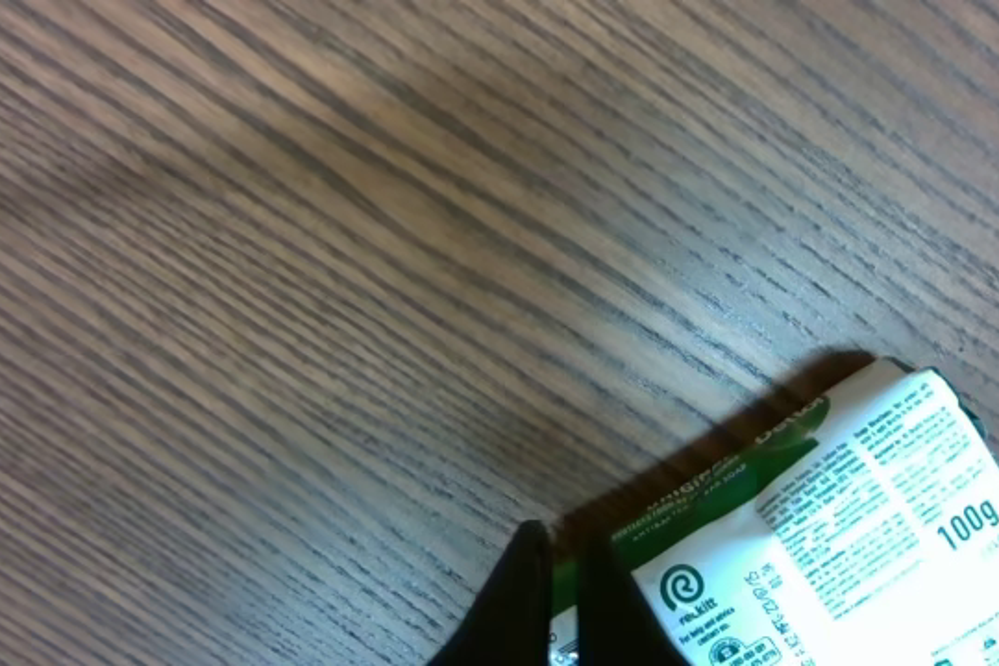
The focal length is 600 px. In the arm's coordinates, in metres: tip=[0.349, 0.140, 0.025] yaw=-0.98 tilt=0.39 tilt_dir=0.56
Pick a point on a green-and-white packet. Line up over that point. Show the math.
Green-and-white packet: at (850, 552)
Going straight down, the gripper lands at: (559, 482)
Gap right in the image ≈ 0.048 m
Gap up in the image ≈ -0.003 m
Image right, in the arm's axes = (cos(yaw), sin(yaw)) = (cos(-0.98), sin(-0.98)) = (0.557, -0.830)
Image up, in the arm's axes = (-sin(yaw), cos(yaw)) = (0.830, 0.557)
Move = gap right · image right + gap up · image up = 0.048 · (0.557, -0.830) + (-0.003) · (0.830, 0.557) = (0.024, -0.042) m
Goal = tip + move = (0.349, 0.140) + (0.024, -0.042) = (0.373, 0.098) m
Length of the move = √(0.024² + (-0.042)²) = 0.048 m
Lined up already (within 0.02 m)? 0.048 ≥ 0.02, so no
